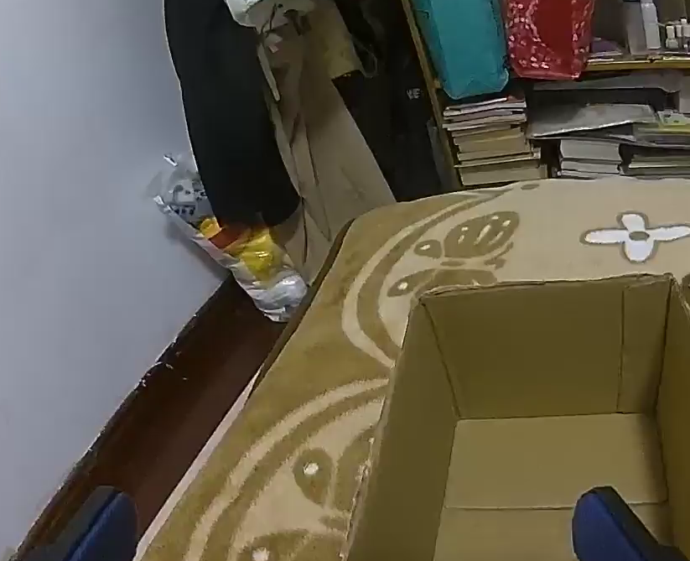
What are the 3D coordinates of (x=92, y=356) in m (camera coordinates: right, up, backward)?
(-0.549, -0.153, -1.020)

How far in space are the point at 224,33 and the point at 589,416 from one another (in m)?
0.954

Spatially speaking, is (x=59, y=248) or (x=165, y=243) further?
(x=165, y=243)

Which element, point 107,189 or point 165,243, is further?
point 165,243

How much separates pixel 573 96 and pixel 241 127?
2.432 feet

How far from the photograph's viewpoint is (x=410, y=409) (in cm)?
24.3

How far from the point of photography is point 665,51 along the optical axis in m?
0.915

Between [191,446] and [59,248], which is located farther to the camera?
[191,446]

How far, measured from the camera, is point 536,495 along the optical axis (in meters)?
0.264

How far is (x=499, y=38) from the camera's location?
3.115 feet

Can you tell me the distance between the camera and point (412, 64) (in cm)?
115.3

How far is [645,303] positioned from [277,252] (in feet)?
3.314

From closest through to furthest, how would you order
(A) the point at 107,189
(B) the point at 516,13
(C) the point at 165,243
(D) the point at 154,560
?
1. (D) the point at 154,560
2. (B) the point at 516,13
3. (A) the point at 107,189
4. (C) the point at 165,243

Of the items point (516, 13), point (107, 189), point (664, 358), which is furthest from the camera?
point (107, 189)

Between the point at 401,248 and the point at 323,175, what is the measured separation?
646 millimetres

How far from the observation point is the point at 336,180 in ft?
3.879

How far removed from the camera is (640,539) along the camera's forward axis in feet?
0.245

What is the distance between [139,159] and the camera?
1112 millimetres

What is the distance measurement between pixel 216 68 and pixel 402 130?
46.4cm

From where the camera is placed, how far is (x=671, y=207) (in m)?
0.459

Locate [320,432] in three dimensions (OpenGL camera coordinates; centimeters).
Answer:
(-1.9, -11.5, -38.0)

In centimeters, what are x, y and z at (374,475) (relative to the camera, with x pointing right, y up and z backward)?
(1.2, -7.7, -19.4)

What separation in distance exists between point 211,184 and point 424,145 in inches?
19.90
